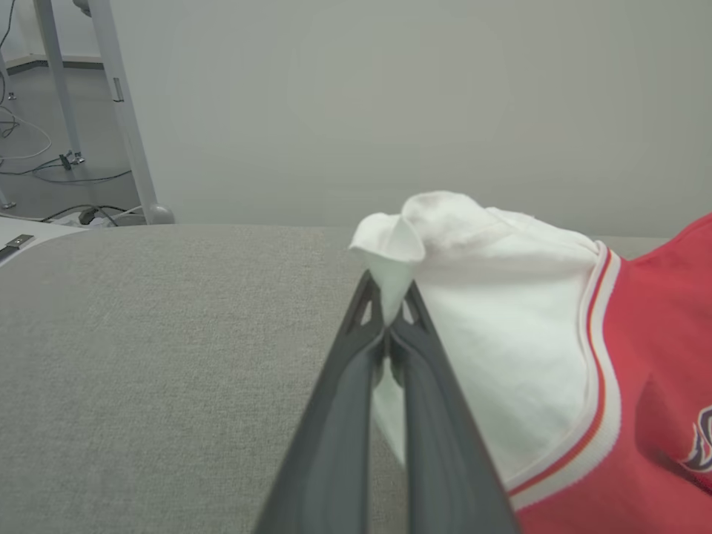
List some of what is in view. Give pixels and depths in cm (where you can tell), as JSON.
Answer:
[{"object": "cushion", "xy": [84, 334], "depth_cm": 28.2}, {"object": "shirt", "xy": [528, 348]}]

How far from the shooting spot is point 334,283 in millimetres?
341

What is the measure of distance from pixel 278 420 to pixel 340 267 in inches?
6.56

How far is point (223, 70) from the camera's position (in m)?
0.529

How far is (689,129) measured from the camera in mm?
590

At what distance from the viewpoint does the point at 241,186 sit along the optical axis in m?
0.650

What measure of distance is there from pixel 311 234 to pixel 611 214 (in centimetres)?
63.6

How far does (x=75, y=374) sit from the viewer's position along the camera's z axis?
0.833 feet

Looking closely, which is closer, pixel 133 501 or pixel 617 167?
pixel 133 501

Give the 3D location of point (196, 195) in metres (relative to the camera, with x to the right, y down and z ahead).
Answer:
(-0.288, -0.131, 0.661)

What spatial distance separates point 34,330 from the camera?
0.285 metres

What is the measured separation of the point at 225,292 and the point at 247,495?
0.169 m

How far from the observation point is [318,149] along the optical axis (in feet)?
1.991

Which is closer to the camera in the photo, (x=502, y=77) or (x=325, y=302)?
(x=325, y=302)

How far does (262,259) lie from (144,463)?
0.198 m

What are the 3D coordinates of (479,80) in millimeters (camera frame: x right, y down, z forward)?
(191, -290, 539)

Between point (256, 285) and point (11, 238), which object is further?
point (11, 238)

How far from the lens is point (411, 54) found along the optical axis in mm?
518
